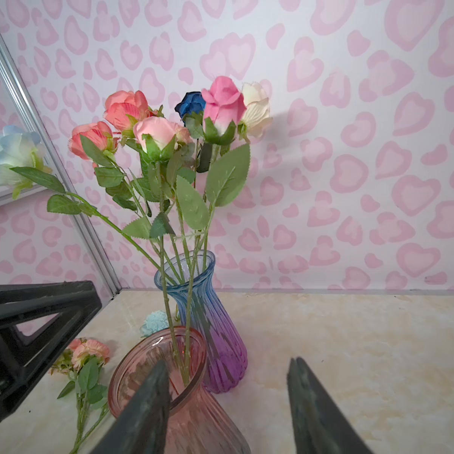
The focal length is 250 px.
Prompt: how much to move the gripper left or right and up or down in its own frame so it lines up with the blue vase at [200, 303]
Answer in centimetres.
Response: Left: 3.8 centimeters, then down: 18.9 centimeters.

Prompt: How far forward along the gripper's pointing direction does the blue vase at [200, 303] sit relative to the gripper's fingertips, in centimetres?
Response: 24.4 centimeters.

